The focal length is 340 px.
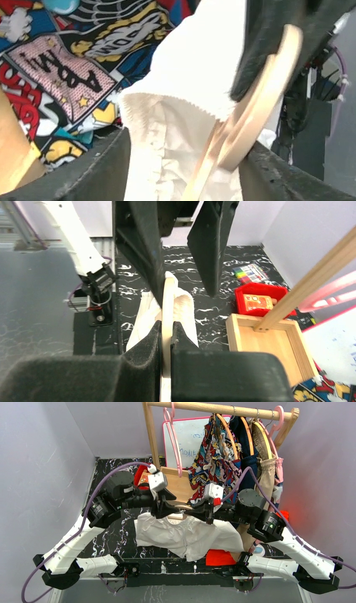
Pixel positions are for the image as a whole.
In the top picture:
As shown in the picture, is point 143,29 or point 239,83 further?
point 143,29

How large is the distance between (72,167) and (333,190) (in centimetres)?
7.1

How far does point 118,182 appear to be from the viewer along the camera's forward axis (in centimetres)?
13.0

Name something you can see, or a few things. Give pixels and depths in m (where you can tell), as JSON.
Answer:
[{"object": "hanger", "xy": [259, 104]}, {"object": "shorts", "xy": [88, 22], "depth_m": 0.410}]

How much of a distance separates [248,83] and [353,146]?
0.49 meters

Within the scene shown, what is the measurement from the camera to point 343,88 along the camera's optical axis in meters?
0.60

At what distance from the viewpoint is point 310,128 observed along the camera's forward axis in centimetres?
56.6

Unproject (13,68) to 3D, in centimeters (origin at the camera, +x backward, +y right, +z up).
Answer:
(-49.1, -23.9, 4.6)

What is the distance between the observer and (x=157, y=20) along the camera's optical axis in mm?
457

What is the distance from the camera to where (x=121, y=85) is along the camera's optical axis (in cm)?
54.4

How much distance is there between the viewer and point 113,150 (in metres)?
0.12

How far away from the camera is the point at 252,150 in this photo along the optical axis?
0.12 m

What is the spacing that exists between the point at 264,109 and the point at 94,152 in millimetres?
59

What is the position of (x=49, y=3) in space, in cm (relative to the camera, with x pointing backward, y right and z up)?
(-41.0, -15.6, 11.8)

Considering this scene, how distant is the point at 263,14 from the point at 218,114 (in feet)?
0.20

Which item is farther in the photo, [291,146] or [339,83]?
[339,83]

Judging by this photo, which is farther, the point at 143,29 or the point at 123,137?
the point at 143,29

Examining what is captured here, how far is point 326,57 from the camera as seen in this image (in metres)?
0.49
